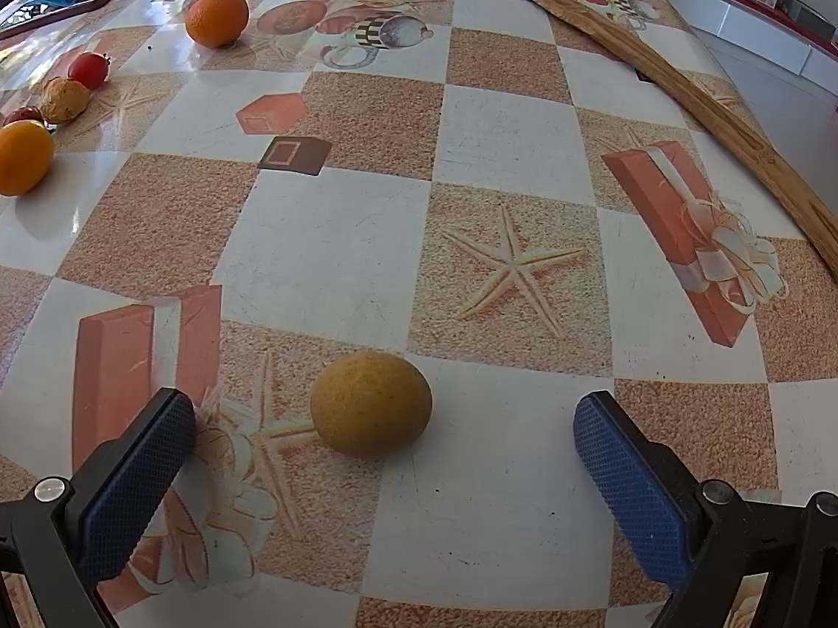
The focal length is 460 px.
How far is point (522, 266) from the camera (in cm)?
13.8
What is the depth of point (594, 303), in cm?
13.0
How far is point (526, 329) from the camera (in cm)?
12.6
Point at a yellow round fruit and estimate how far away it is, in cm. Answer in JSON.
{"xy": [369, 405], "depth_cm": 9.5}
